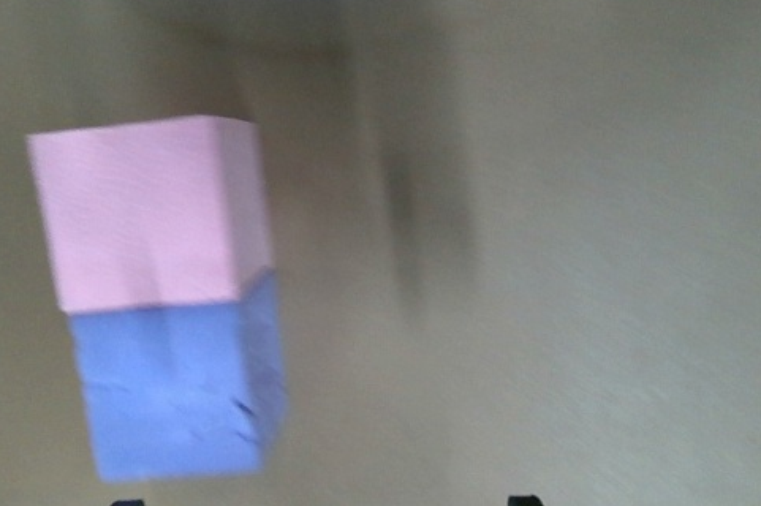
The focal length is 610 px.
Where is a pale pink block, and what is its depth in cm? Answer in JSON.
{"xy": [152, 204], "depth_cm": 19.7}
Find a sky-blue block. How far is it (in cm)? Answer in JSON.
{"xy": [184, 381], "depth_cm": 20.9}
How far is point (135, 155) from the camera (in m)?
0.195
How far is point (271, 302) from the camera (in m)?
0.256
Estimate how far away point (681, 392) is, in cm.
24.8
